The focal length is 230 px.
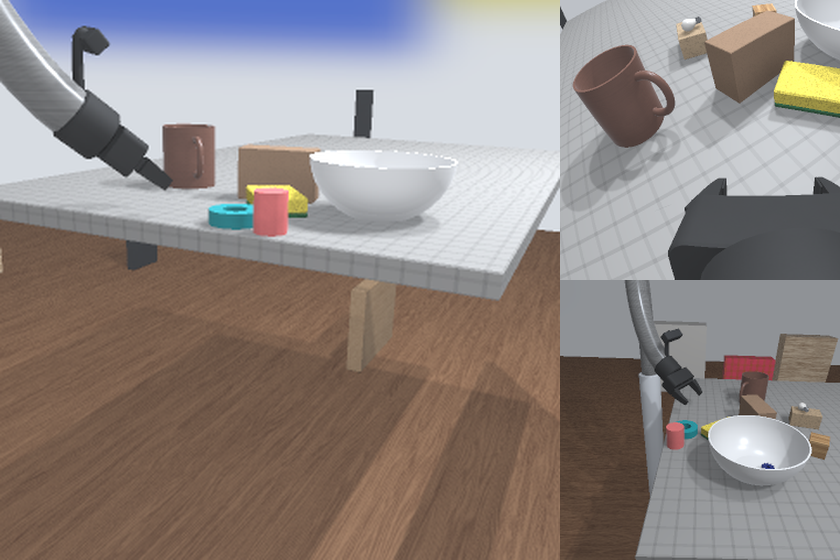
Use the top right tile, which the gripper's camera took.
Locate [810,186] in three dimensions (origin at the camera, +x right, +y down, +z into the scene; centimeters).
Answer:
(10.4, 4.7, 19.8)

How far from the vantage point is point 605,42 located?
560 millimetres

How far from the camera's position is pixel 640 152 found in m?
0.283

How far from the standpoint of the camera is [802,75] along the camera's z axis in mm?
254

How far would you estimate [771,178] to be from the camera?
0.710 ft

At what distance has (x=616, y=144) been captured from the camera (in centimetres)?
30.2

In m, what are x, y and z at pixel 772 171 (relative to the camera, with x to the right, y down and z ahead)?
(0.071, 0.032, 0.220)

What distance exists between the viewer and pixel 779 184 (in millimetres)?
210

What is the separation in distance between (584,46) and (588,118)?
370 millimetres

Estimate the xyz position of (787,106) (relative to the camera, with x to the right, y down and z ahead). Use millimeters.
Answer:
(105, -40, 259)

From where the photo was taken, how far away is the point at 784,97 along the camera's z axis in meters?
0.250

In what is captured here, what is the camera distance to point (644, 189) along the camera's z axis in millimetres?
249

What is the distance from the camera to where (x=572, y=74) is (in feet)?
1.624
